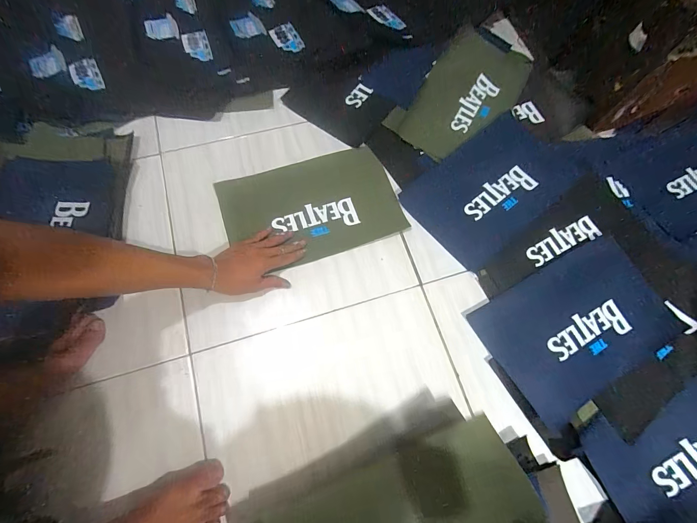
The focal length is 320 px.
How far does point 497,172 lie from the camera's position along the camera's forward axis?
64.7 cm

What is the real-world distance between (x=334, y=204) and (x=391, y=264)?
0.527 feet

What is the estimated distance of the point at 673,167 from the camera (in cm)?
68.7

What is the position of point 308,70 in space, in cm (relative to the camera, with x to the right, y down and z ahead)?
(-10.9, -51.8, 86.9)

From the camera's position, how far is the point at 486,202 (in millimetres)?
630

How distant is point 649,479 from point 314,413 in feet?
1.682

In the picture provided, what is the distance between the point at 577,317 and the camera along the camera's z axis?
54.2cm

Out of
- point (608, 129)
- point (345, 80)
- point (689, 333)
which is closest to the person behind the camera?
point (689, 333)

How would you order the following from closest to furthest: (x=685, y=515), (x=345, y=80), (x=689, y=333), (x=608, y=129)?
(x=685, y=515) < (x=689, y=333) < (x=608, y=129) < (x=345, y=80)

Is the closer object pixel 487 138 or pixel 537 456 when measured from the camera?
pixel 537 456

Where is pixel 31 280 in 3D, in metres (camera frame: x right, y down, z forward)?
(-0.333, 0.020, 0.337)

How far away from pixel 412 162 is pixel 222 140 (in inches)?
15.48

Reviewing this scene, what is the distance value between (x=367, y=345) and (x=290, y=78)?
0.811 m

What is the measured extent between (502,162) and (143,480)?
828 mm

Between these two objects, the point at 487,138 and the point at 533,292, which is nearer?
the point at 533,292

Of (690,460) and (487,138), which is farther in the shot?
(487,138)

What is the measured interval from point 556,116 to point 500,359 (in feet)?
1.804

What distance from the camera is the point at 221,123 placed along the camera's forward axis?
2.225 ft

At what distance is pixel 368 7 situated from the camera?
779 mm

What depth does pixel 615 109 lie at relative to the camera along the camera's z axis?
0.646m

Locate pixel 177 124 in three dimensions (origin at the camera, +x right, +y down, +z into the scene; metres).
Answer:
(-0.365, -0.292, 0.685)

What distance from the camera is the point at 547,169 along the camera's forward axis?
0.663 meters

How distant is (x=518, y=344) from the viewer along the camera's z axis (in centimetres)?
53.4
